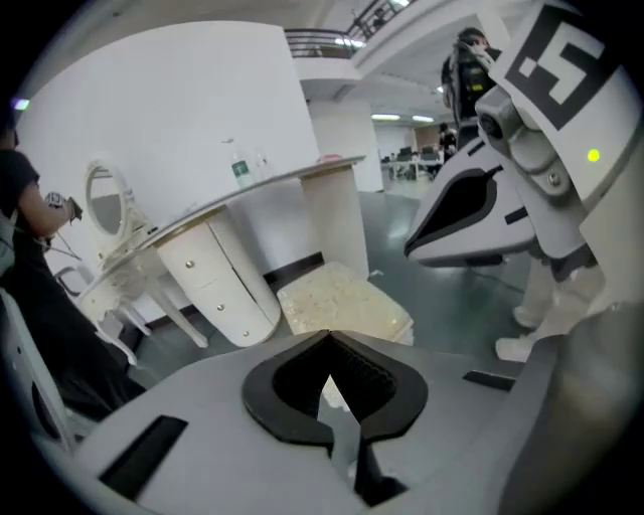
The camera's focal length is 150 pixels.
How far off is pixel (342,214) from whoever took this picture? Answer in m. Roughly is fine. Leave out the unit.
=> 0.72
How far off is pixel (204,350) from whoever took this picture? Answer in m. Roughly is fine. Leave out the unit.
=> 0.73
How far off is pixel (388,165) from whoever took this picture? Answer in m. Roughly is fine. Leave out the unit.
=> 4.97
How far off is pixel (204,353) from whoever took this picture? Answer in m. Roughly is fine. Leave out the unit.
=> 0.72
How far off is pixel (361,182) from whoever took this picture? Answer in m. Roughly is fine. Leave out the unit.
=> 3.97
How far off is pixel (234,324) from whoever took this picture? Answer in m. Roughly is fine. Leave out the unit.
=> 0.62
